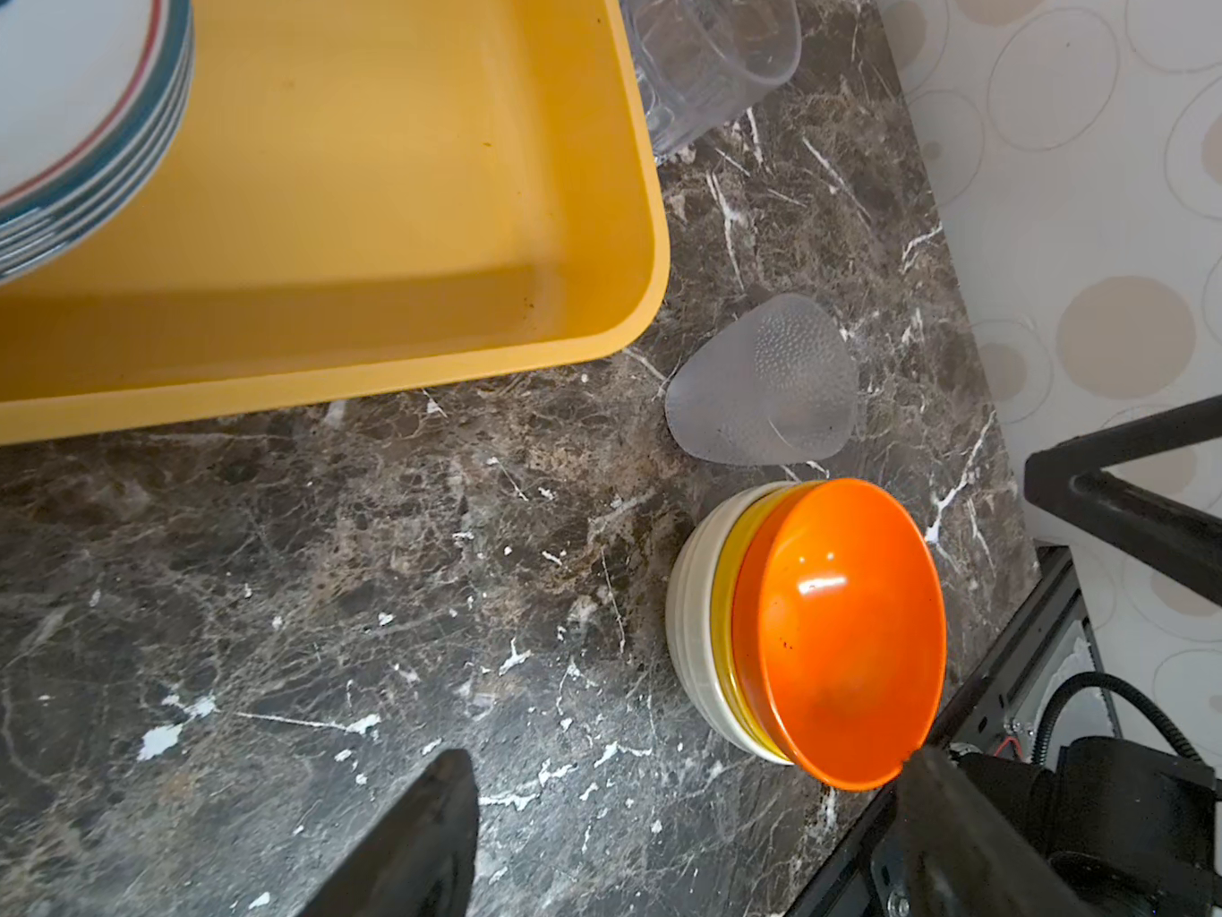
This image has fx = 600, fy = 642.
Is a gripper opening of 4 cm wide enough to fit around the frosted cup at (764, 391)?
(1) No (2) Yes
(1) No
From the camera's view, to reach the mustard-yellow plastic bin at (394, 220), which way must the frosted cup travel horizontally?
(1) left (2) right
(1) left
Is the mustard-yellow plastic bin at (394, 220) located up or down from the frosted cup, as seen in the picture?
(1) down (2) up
(2) up
